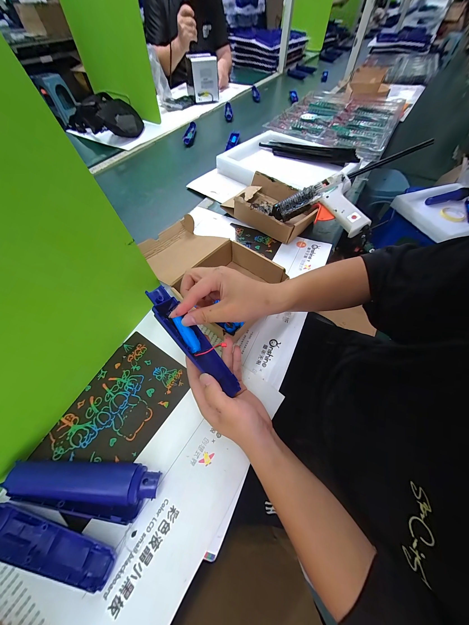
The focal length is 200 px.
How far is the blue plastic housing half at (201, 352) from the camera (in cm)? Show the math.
Edge pixels: (152, 290), (234, 396)
Real span ≈ 16.9 cm
Apparent span = sqrt((234 - 152)^2 + (396 - 290)^2) = 134 px
Distance from the camera = focal length * real span / apparent span = 200 * 16.9 / 134 = 25.2 cm
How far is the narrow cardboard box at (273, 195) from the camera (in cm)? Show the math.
Edge pixels: (221, 206), (316, 214)
Real span ≈ 24.4 cm
Apparent span = sqrt((316 - 221)^2 + (214 - 206)^2) = 95 px
Distance from the camera = focal length * real span / apparent span = 200 * 24.4 / 95 = 51.4 cm
